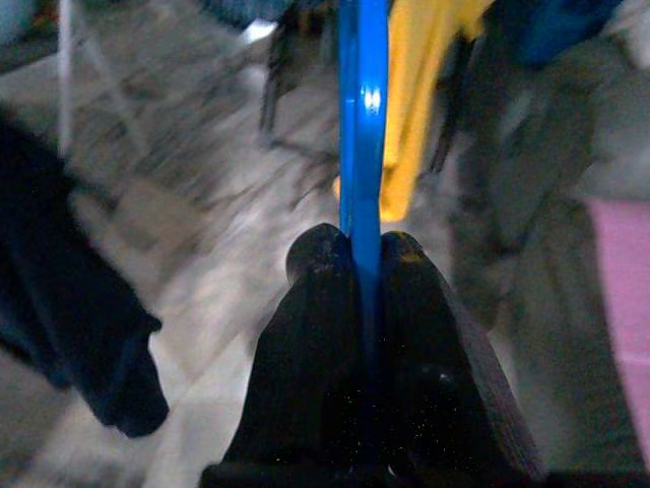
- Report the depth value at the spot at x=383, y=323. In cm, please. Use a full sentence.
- Along the camera's viewing axis, the spot at x=383, y=323 is 7.3 centimetres out.
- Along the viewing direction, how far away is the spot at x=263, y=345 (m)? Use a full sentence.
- The spot at x=263, y=345 appears at a camera distance of 0.066 metres.
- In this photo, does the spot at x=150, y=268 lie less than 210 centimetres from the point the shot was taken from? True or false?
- true
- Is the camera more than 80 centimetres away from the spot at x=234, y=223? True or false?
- true
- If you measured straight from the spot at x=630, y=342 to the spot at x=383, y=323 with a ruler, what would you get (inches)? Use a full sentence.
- The direct distance between the spot at x=630, y=342 and the spot at x=383, y=323 works out to 20.2 inches.
